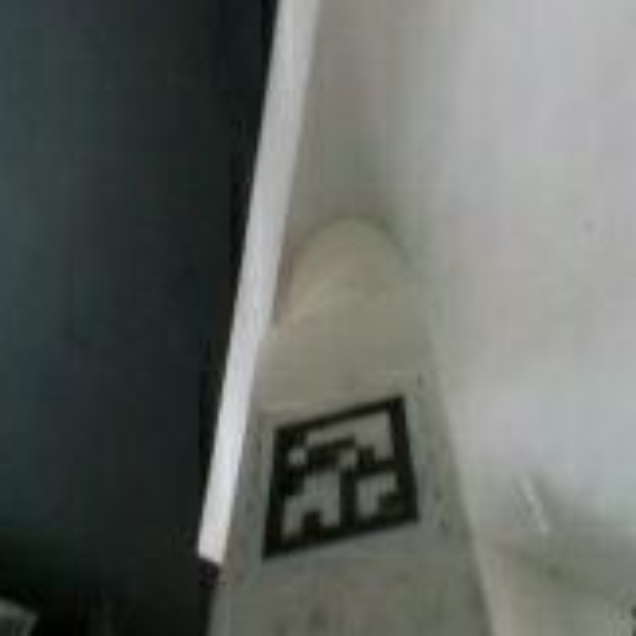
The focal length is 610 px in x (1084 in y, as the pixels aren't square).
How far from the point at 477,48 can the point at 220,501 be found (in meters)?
0.078

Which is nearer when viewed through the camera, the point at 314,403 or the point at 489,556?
the point at 314,403

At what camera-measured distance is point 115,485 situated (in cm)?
16.0

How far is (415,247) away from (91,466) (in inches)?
3.45

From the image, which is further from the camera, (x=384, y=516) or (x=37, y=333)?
(x=37, y=333)

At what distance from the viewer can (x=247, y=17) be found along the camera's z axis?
5.23 inches

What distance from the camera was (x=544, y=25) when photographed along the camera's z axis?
0.128 metres

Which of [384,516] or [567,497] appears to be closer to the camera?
[384,516]

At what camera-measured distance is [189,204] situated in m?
0.143

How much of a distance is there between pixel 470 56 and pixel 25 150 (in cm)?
9.9

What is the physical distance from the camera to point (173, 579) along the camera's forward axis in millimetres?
165

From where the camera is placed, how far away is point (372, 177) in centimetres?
13.7

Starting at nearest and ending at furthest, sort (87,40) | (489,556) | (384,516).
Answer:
(384,516)
(87,40)
(489,556)

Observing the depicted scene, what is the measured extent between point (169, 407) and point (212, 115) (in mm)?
44

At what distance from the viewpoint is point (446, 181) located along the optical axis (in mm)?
136

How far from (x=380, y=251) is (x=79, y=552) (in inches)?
3.66

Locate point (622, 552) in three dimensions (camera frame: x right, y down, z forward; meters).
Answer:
(0.077, 0.033, 0.155)

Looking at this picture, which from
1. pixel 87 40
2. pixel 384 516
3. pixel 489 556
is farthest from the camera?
pixel 489 556

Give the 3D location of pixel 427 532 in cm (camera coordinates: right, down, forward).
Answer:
(1.2, 1.4, 6.9)

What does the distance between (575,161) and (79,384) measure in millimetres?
120

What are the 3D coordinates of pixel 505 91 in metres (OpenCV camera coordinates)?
(0.040, -0.027, 0.132)

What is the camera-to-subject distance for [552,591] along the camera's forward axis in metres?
0.158

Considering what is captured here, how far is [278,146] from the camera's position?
0.111 meters
